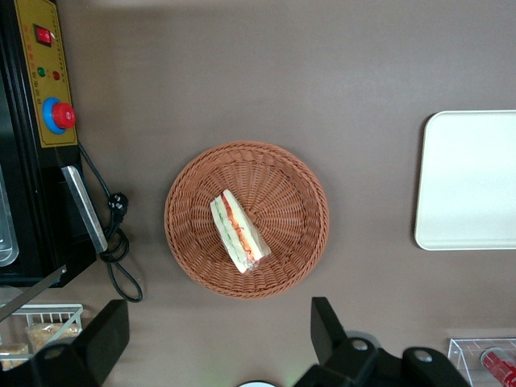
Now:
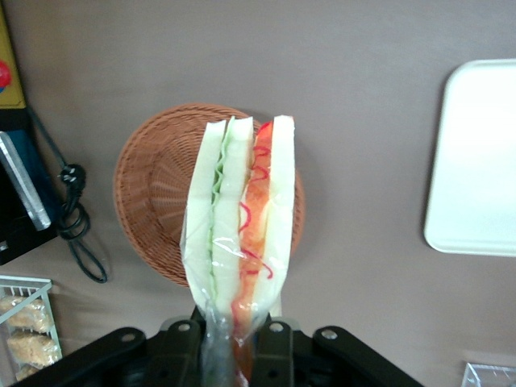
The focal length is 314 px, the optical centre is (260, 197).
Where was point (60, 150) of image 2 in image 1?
[105, 181]
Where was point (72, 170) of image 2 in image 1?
[118, 198]
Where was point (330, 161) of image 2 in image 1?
[343, 184]
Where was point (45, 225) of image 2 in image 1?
[103, 247]
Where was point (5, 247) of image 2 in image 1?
[65, 270]
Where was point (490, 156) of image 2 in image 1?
[457, 176]
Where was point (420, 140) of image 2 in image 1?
[408, 166]
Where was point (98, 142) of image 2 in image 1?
[143, 173]
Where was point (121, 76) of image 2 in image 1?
[169, 118]
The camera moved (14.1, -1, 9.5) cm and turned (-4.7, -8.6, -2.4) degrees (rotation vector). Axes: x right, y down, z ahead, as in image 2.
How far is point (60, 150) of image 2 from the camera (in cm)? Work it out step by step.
In image 1: (105, 181)
Lens distortion: small
Corrected for the turn = (105, 181) rotated by (4.7, 8.6, 2.4) degrees = (160, 151)
Parallax in x = 160 - 60 = 100 px
Pixels from centre = 160 - 260 = -100 px
Depth = (focal length * move right - pixels from centre * move ahead) / parallax = (314 * 14.1 - (-100) * 9.5) / 100 = (4427.4 - (-950)) / 100 = 5377.4 / 100 = 53.8 cm
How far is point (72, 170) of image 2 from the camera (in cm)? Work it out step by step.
In image 1: (118, 198)
Lens distortion: small
Corrected for the turn = (118, 198) rotated by (4.7, 8.6, 2.4) degrees = (172, 168)
Parallax in x = 172 - 72 = 100 px
Pixels from centre = 172 - 260 = -88 px
Depth = (focal length * move right - pixels from centre * move ahead) / parallax = (314 * 14.1 - (-88) * 9.5) / 100 = (4427.4 - (-836)) / 100 = 5263.4 / 100 = 52.6 cm
